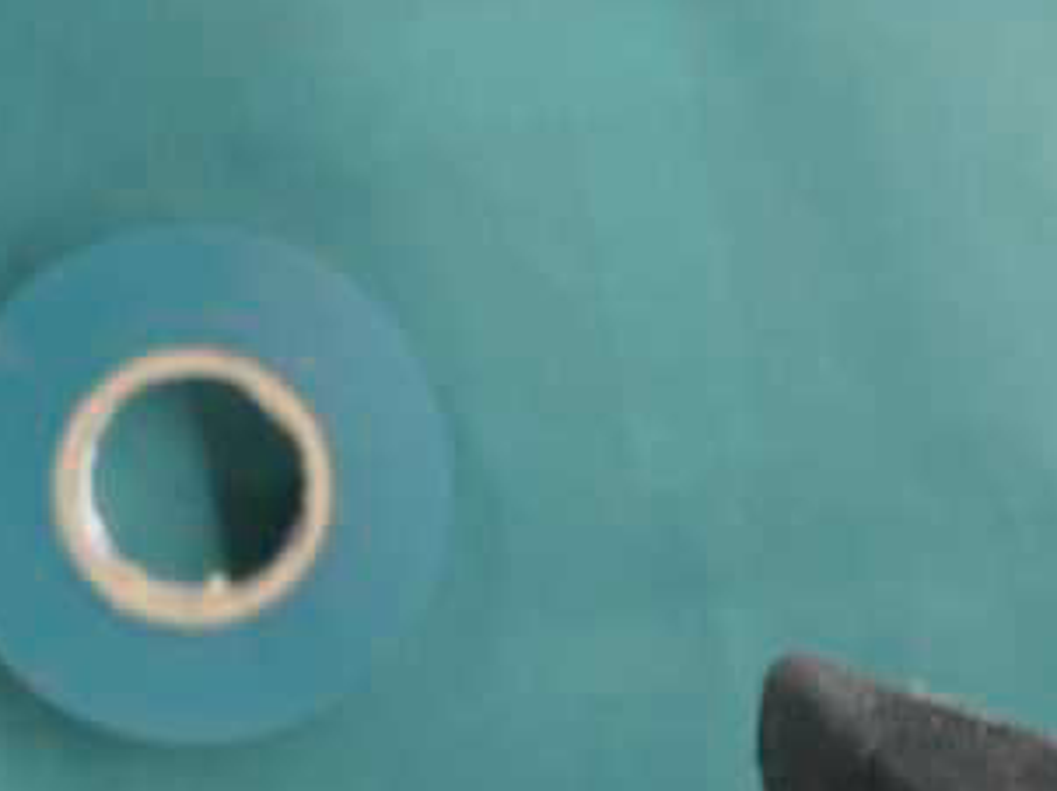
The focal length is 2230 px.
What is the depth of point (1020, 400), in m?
0.327
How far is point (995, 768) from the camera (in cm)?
13.3
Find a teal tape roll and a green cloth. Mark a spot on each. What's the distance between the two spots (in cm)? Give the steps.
Teal tape roll: pixel (148, 656), depth ≈ 31.0 cm
Green cloth: pixel (918, 225), depth ≈ 32.4 cm
Difference in the image plane ≈ 12.7 cm
Depth difference = 32.4 - 31.0 = 1.4 cm
Straight-line distance = √(difference in the image plane² + depth difference²) = √(12.7² + 1.4²) = 12.8 cm
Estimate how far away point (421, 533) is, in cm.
30.9
